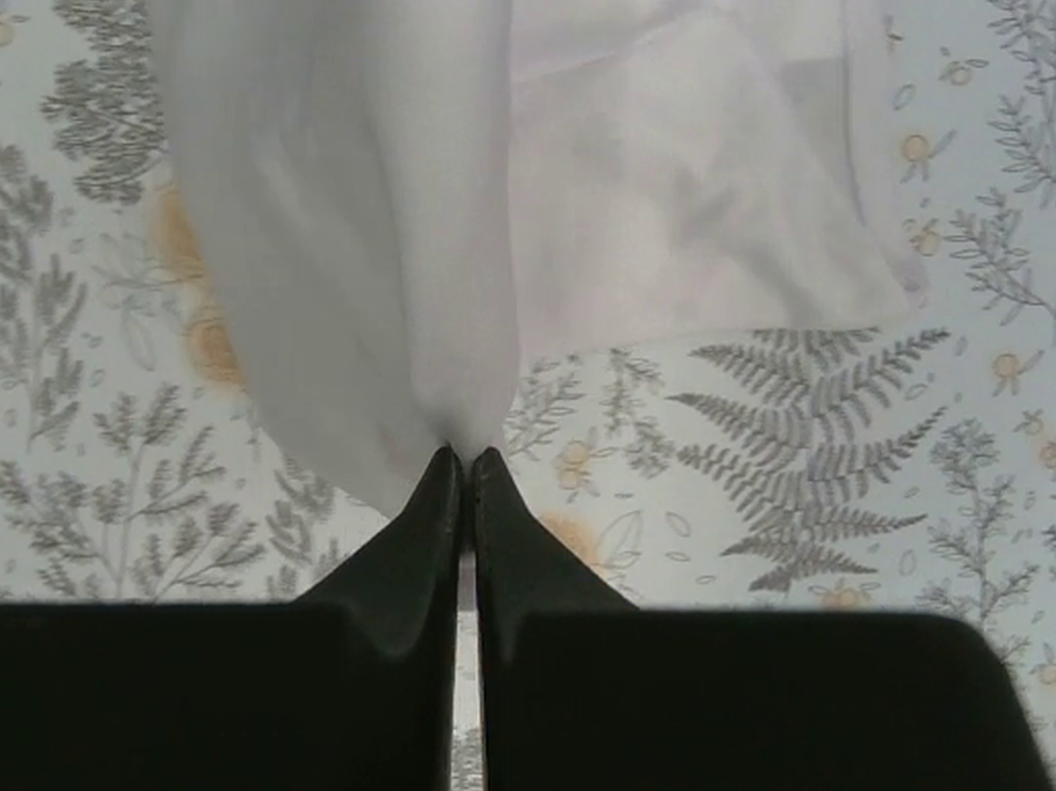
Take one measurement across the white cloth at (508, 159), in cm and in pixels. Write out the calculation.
Actual size ≈ 23.8 cm
Edge pixels: (182, 194), (882, 121)
Size in the image = √((882 − 182)² + (194 − 121)²) = 704 px
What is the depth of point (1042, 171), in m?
0.27
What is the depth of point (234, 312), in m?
0.28
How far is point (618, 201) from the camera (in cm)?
27.6
